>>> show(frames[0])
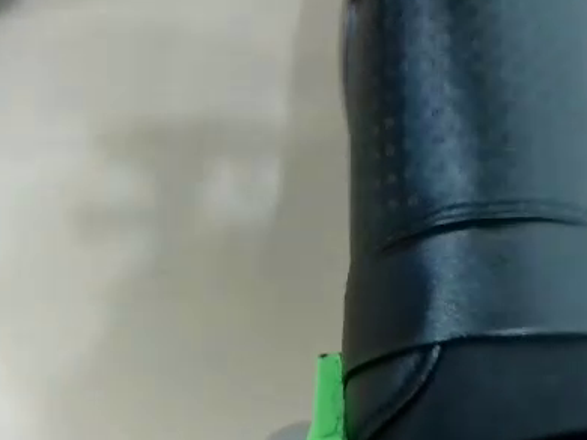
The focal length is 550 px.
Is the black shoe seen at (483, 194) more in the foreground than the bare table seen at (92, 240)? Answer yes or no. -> Yes
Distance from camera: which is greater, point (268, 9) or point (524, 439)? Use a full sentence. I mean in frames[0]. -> Of point (268, 9) and point (524, 439), the one farther from the camera is point (268, 9).
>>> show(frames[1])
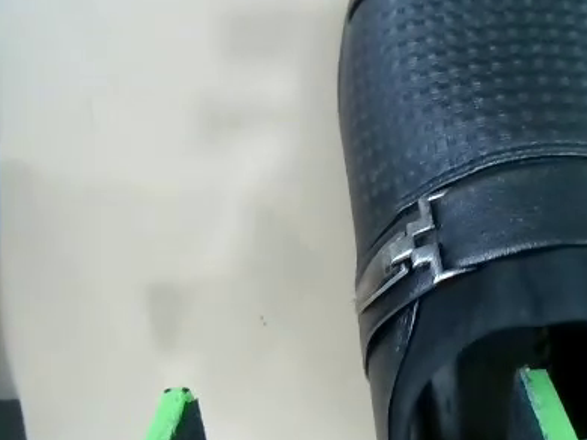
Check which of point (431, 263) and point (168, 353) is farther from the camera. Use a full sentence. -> Of the pair point (431, 263) and point (168, 353), the one farther out is point (168, 353).
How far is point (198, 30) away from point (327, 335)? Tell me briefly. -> From point (198, 30) to point (327, 335) it is 128 mm.
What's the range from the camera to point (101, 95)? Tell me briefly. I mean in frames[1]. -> Looking through the camera, point (101, 95) is about 206 mm away.
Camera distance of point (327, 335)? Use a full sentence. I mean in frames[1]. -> Relative to the camera, point (327, 335) sits at a depth of 212 mm.
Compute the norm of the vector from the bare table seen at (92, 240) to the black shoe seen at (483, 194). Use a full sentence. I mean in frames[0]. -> The direct distance between the bare table seen at (92, 240) and the black shoe seen at (483, 194) works out to 186 mm.
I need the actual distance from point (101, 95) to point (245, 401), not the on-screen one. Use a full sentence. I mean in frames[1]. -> The actual distance between point (101, 95) and point (245, 401) is close to 139 mm.
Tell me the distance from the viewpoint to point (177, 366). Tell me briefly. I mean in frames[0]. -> Measured from the camera, point (177, 366) is 245 mm away.
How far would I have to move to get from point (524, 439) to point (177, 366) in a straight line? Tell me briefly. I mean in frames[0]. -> The distance of point (524, 439) from point (177, 366) is about 191 mm.
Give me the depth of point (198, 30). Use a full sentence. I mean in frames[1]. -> Seen from the camera, point (198, 30) lies at a depth of 198 mm.
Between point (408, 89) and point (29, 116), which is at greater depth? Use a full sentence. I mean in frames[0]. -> As for point (408, 89) and point (29, 116), the farther away is point (29, 116).
